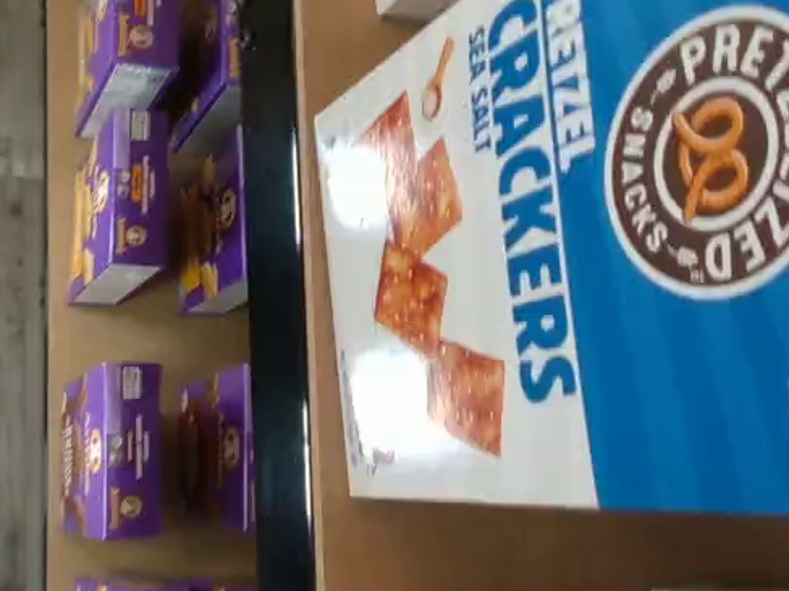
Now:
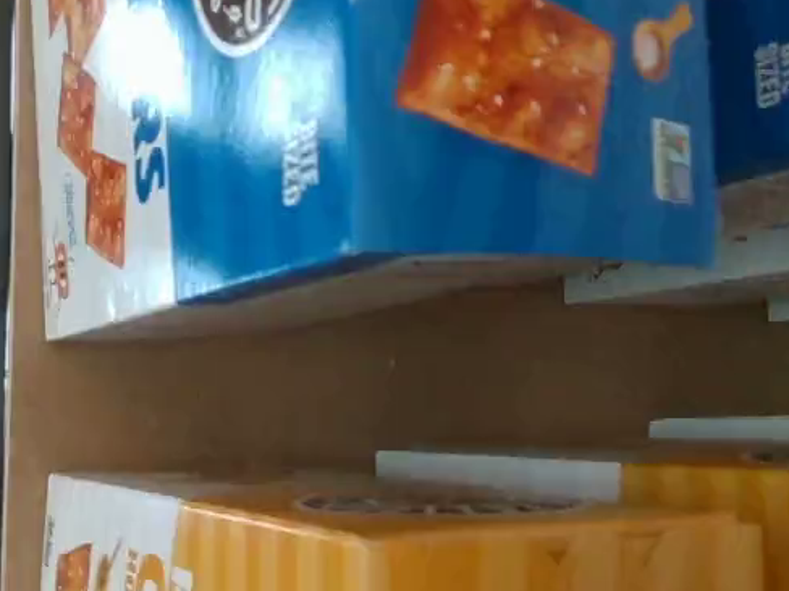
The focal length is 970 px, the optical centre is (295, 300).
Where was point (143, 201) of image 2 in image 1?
[535, 401]
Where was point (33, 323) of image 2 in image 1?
[337, 481]
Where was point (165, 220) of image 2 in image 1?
[578, 427]
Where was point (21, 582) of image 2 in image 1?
out of view
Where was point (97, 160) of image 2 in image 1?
[450, 348]
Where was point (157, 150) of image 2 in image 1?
[560, 359]
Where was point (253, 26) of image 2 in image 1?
[719, 274]
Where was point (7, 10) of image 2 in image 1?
[277, 179]
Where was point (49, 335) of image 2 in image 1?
[355, 492]
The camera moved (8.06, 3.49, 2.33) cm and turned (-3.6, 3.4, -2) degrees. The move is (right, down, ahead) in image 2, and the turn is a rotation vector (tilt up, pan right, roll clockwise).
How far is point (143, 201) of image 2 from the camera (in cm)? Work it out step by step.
Same point in image 1: (535, 401)
Lens distortion: small
Corrected for the turn = (535, 401) rotated by (3.6, -3.4, 2) degrees = (471, 346)
Disparity in x = 471 - 143 = 328 px
Pixels from centre = 471 - 295 = 176 px
Depth = (focal length * move right - pixels from centre * move ahead) / disparity = (970 * 8.06 - 176 * 2.33) / 328 = (7818.2 - 410.08) / 328 = 7408.12 / 328 = 22.6 cm
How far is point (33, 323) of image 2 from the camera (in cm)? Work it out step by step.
Same point in image 1: (337, 481)
Lens distortion: small
Corrected for the turn = (337, 481) rotated by (3.6, -3.4, 2) degrees = (274, 419)
Disparity in x = 274 - 33 = 241 px
Pixels from centre = 274 - 295 = -21 px
Depth = (focal length * move right - pixels from centre * move ahead) / disparity = (970 * 8.06 - (-21) * 2.33) / 241 = (7818.2 - (-48.93)) / 241 = 7867.13 / 241 = 32.6 cm
